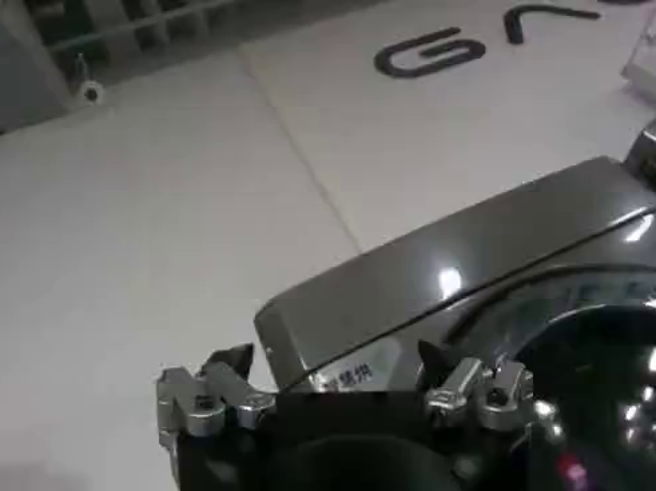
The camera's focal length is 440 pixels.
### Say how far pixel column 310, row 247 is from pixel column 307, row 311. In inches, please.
Approx. 45.9 inches

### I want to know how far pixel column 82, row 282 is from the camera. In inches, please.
Approx. 71.7 inches

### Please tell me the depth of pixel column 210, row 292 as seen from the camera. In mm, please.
Approx. 1709 millimetres

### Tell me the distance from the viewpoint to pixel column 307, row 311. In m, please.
Approx. 0.632 metres

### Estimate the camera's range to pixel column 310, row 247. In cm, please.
Approx. 179.3 centimetres

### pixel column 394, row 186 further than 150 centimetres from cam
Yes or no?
Yes

